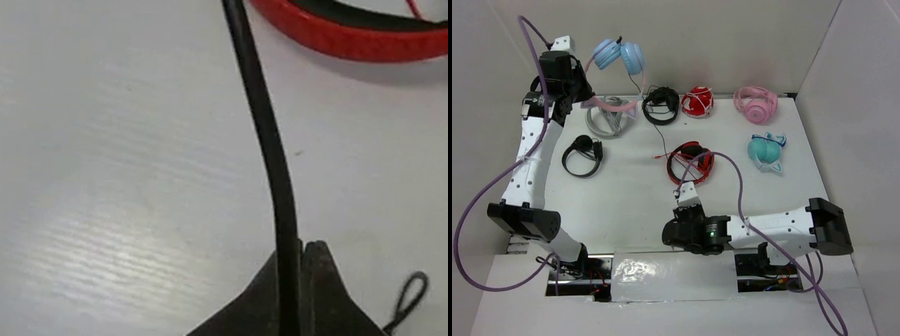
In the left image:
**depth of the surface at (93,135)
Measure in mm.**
Approximately 291 millimeters.

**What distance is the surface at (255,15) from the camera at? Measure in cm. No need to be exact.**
Somewhere near 31 centimeters.

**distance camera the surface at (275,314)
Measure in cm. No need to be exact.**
The depth is 10 centimeters.

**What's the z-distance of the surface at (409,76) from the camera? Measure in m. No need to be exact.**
Around 0.30 meters.

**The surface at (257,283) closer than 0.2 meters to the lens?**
yes

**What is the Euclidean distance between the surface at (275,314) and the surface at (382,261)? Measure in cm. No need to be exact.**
approx 18 centimeters

